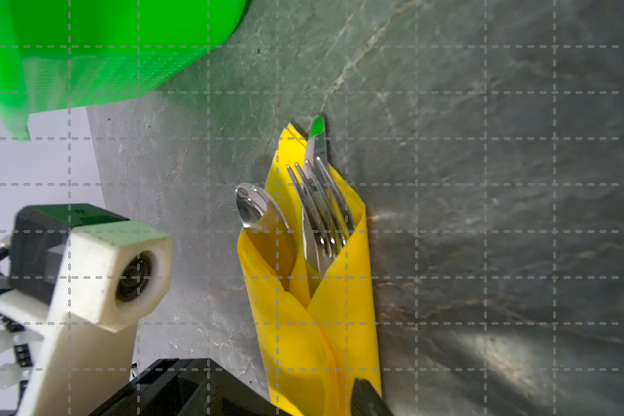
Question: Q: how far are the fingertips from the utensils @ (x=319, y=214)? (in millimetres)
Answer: 64

